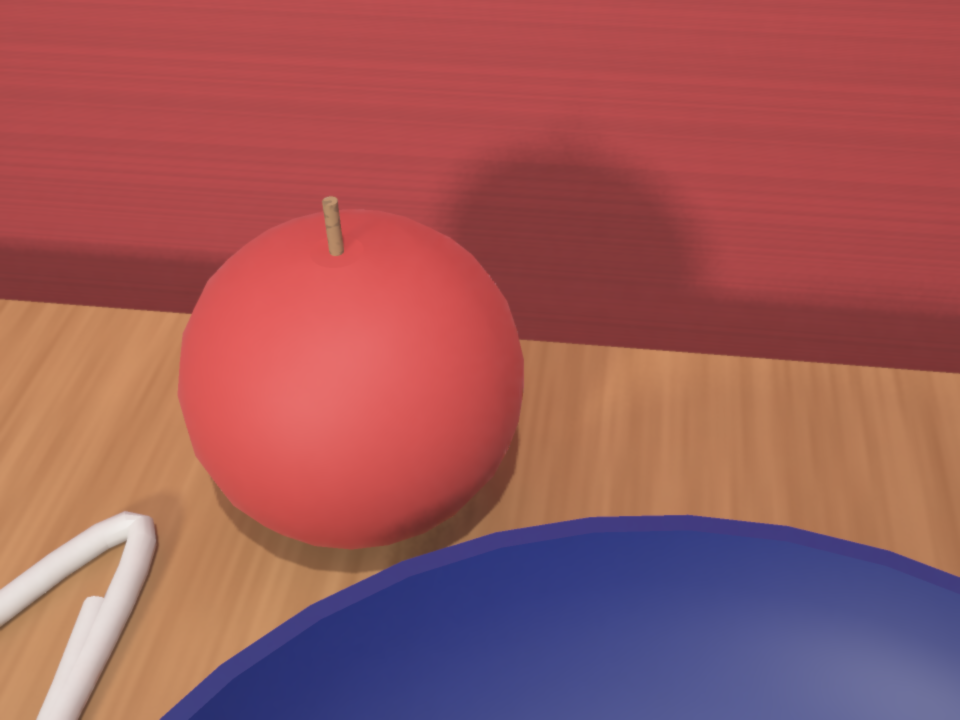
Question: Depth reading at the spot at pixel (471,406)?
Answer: about 7.3 inches

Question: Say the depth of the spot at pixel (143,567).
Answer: about 8.2 inches

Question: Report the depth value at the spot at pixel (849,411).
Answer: about 9.4 inches

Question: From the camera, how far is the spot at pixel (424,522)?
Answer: about 7.7 inches

